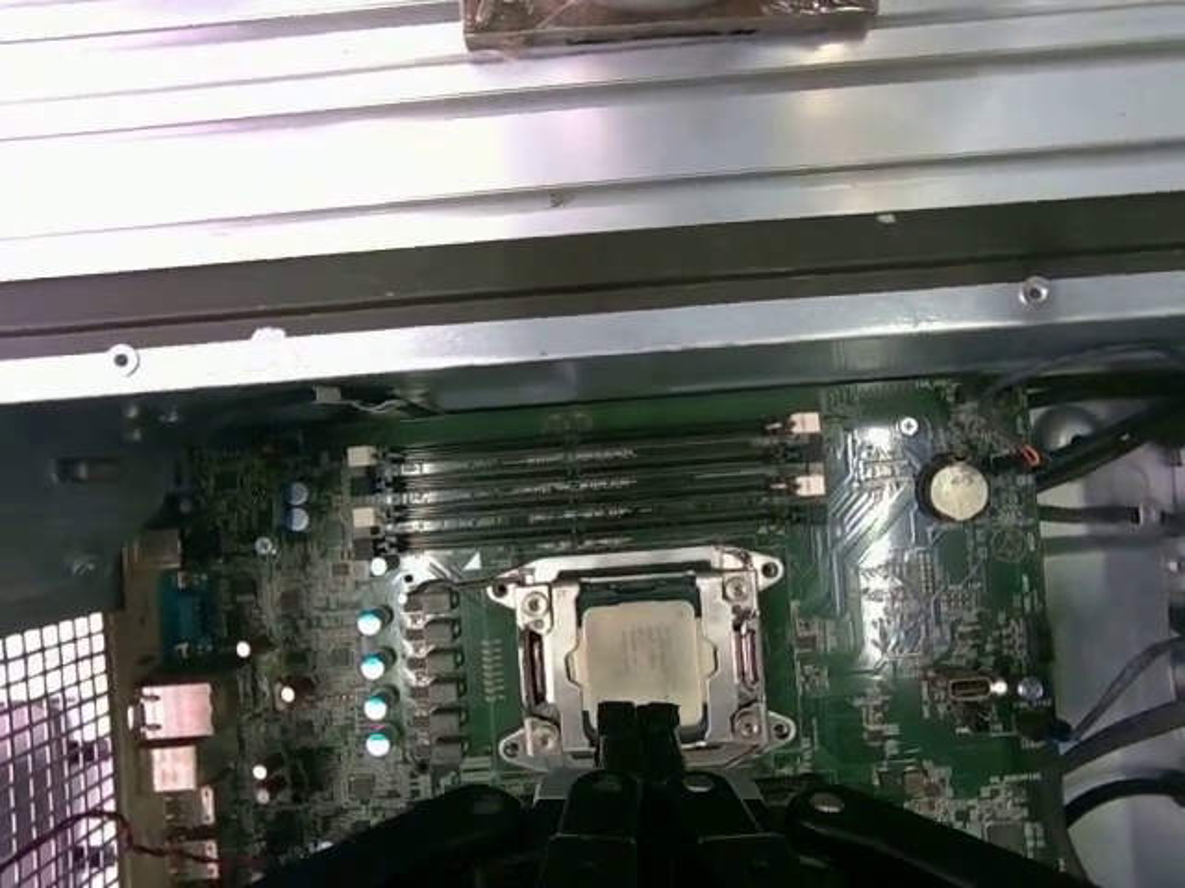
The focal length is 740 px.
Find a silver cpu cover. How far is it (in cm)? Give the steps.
Location: (632, 628)
Edge pixels: (521, 667), (760, 653)
Span in the image = √((760 − 521)² + (667 − 653)²) = 239 px
True span ≈ 8.1 cm
Distance = focal length × true span ÷ span in the image = 740 × 8.1 ÷ 239 = 25.1 cm
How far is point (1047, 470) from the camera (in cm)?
26.3
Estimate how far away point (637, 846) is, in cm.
9.9
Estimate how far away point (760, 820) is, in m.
0.108
